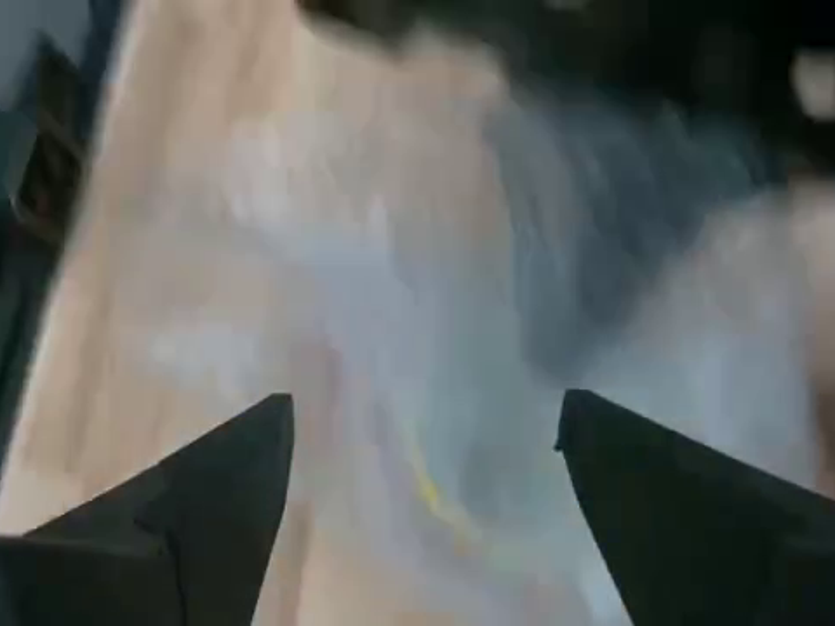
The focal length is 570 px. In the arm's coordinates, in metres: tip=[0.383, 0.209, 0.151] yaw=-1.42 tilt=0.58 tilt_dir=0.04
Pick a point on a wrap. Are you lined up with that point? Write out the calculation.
Wrap: pixel (388, 261)
Going straight down, the gripper lands at: (368, 427)
Gap right in the picture ≈ 0.009 m
Gap up in the picture ≈ 0.082 m
Picture right, in the arm's axes = (cos(yaw), sin(yaw)) = (cos(-1.42), sin(-1.42)) = (0.150, -0.989)
Picture up, in the arm's axes = (-sin(yaw), cos(yaw)) = (0.989, 0.150)
Move = gap right × picture right + gap up × picture up = 0.009 × (0.150, -0.989) + 0.082 × (0.989, 0.150) = (0.082, 0.003) m
New position = tip + move = (0.383, 0.209) + (0.082, 0.003) = (0.465, 0.212) m
Distance to move = √(0.082² + 0.003²) = 0.082 m
Lined up (within 0.02 m)? 0.082 ≥ 0.02, so no
